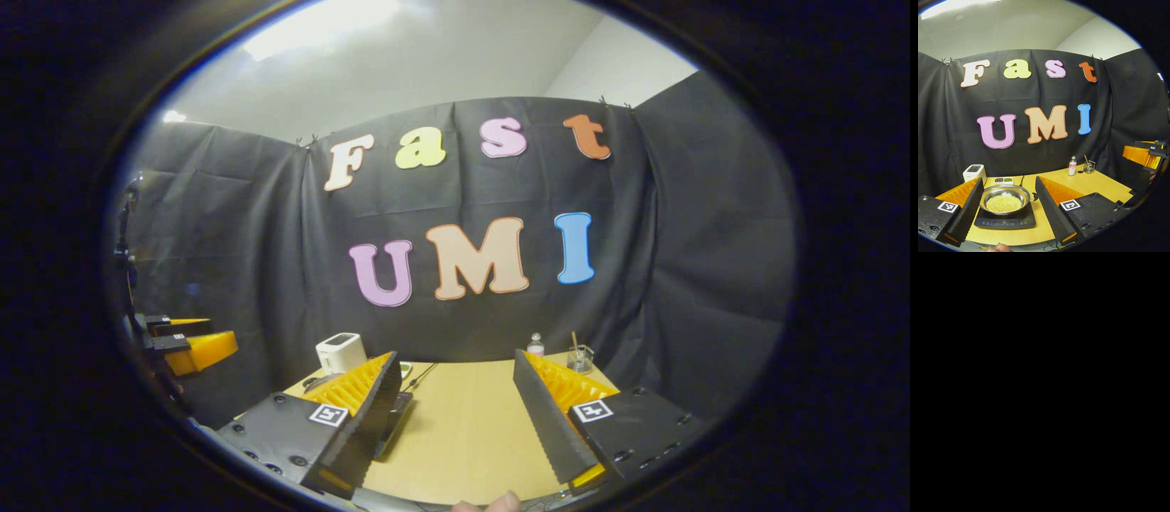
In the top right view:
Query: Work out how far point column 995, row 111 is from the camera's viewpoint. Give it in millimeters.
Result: It's about 775mm away.
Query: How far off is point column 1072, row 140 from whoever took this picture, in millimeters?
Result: About 962mm from the camera.
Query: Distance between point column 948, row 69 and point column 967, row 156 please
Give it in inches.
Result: 38.5in or so.
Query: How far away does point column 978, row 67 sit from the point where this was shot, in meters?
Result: Roughly 0.726m.
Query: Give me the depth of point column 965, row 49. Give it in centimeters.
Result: The depth is 96.1cm.
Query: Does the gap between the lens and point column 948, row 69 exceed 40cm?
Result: Yes
